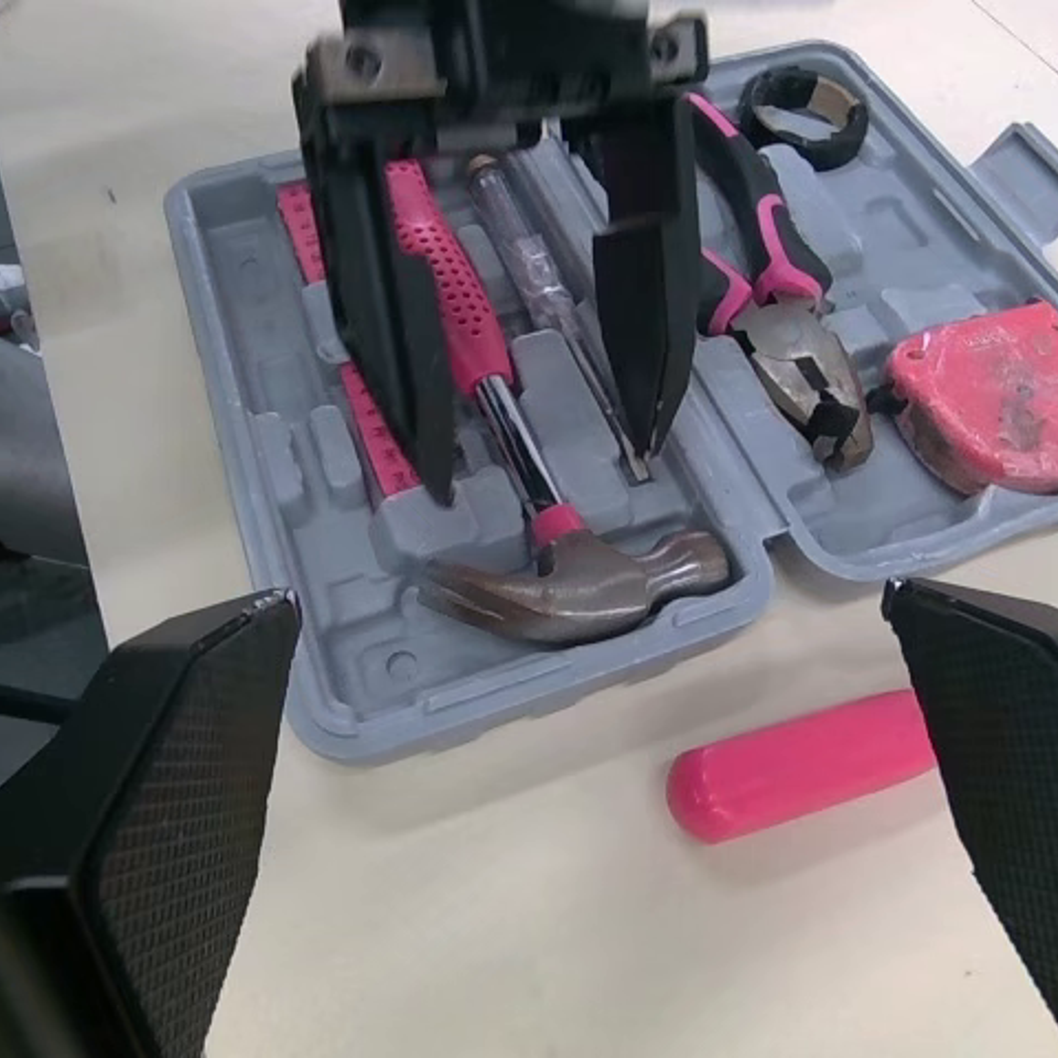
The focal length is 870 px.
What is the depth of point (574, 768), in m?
0.206
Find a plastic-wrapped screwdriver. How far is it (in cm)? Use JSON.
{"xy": [521, 247], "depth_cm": 26.9}
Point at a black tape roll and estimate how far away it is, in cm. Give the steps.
Position in the image: (792, 89)
Endpoints: (744, 93), (863, 139)
Span in the image = √((863 − 744)² + (139 − 93)²) = 128 px
Physical span ≈ 4.4 cm
Distance from the camera = focal length × physical span / span in the image = 870 × 4.4 / 128 = 29.9 cm
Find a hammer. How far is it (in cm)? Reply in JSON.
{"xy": [589, 594], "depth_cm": 20.6}
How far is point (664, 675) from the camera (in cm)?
21.8
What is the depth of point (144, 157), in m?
0.313
